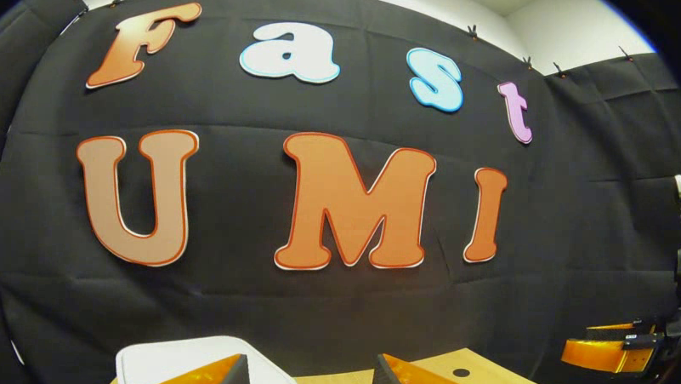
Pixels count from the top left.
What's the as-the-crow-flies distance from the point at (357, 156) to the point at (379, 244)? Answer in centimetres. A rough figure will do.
23

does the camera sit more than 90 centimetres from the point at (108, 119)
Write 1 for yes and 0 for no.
0

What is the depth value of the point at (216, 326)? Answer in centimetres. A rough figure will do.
49

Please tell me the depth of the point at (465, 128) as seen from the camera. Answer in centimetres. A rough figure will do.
71

